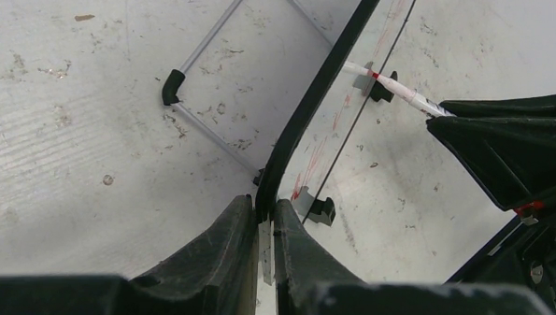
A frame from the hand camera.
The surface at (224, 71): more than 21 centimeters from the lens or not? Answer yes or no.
Yes
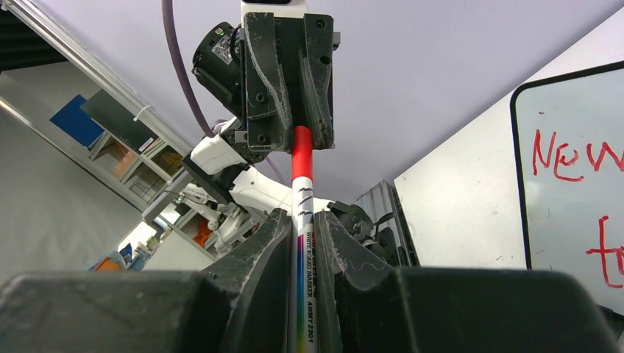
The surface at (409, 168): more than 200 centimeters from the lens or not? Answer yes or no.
No
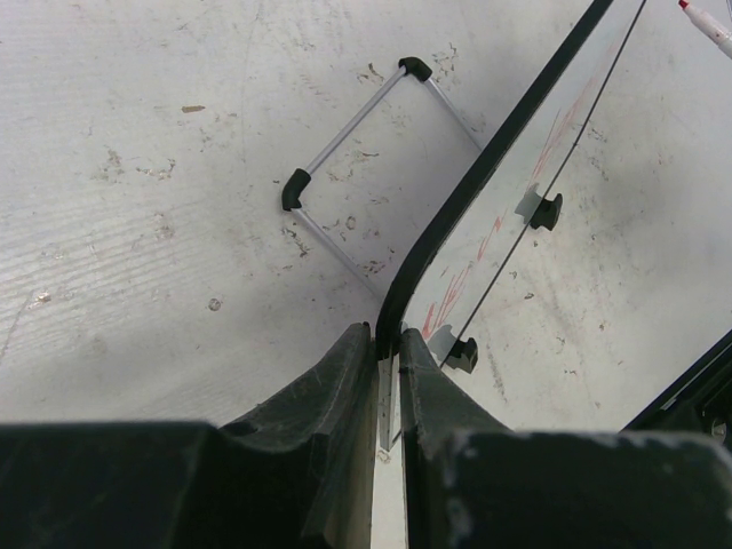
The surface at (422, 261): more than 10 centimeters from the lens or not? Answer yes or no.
Yes
